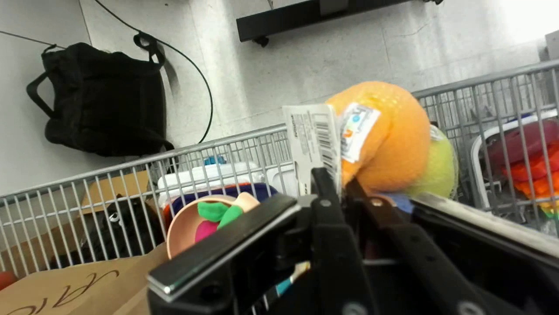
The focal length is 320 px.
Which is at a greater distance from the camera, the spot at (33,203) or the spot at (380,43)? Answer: spot at (380,43)
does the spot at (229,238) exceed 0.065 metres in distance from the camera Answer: yes
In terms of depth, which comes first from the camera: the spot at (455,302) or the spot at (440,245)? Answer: spot at (455,302)
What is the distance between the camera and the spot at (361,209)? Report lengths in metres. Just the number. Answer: 0.130
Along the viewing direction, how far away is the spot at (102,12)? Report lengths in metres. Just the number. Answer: 1.169
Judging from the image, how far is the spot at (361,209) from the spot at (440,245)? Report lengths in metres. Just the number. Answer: 0.031
